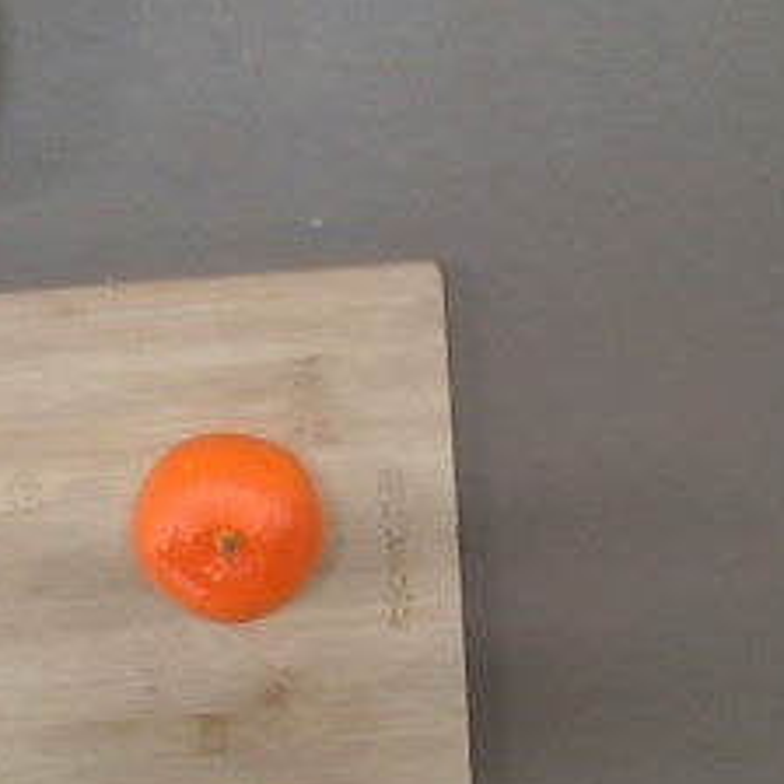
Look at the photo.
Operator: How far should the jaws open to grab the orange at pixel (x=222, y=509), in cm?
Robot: 7.2 cm
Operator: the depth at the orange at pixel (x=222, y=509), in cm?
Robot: 51.4 cm
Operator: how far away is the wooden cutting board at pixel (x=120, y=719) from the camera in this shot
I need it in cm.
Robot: 58.6 cm
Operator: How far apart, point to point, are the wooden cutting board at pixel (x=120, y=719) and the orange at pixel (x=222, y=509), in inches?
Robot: 5.0 in
